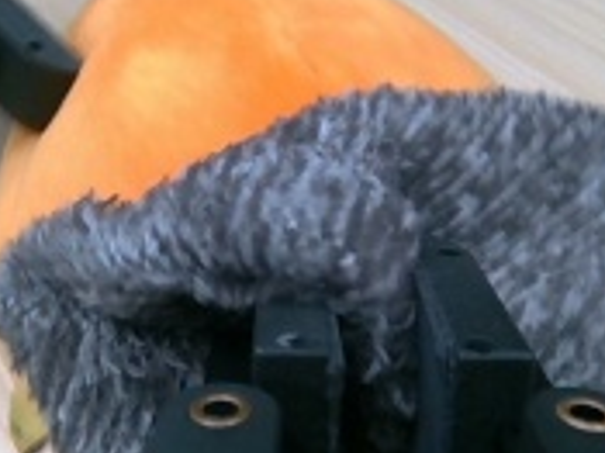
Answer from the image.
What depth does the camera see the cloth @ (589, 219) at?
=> Around 11.6cm.
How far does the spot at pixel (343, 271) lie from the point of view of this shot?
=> About 8.6cm from the camera.
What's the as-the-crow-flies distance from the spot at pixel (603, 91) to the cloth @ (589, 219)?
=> The distance is about 20.4cm.
